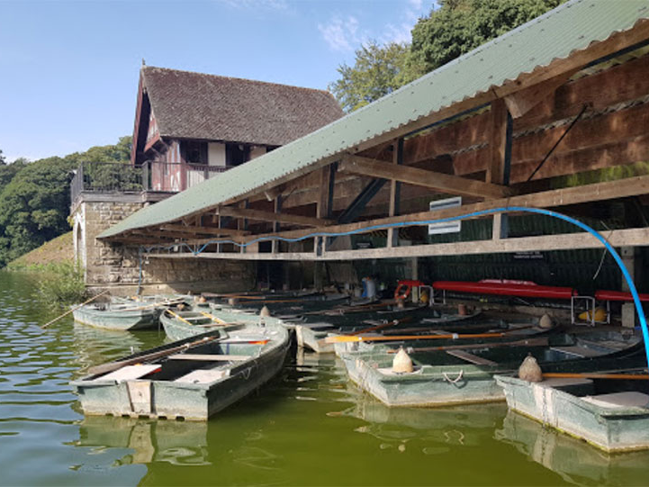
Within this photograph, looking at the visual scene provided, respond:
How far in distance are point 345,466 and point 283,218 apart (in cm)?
392

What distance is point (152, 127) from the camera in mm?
24747

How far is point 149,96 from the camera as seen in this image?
898 inches

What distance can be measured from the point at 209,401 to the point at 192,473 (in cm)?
121

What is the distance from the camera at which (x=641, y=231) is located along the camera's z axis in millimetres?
3389

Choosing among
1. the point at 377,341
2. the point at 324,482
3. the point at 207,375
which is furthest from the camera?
the point at 377,341

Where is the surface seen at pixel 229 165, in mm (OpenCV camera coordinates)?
(-4410, -3622, 22515)

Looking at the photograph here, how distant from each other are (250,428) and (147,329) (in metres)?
9.51

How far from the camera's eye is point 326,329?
10.8m

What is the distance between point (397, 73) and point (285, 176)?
3137 centimetres

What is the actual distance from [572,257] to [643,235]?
758 centimetres

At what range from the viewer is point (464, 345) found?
26.7 feet

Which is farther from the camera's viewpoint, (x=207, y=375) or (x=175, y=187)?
(x=175, y=187)

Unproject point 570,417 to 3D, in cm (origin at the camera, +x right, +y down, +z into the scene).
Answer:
(271, 192, 534)

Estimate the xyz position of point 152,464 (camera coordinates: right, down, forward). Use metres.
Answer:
(-1.81, 2.33, 5.14)

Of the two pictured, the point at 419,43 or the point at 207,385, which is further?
the point at 419,43

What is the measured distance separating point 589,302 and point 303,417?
22.6 feet

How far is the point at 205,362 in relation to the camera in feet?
27.3

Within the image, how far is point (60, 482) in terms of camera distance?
15.9ft

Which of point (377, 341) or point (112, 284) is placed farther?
point (112, 284)

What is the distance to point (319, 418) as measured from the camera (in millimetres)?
6478

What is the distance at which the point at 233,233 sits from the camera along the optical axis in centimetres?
1084

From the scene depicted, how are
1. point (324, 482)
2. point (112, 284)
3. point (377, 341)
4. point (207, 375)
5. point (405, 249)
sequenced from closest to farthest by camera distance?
1. point (324, 482)
2. point (405, 249)
3. point (207, 375)
4. point (377, 341)
5. point (112, 284)
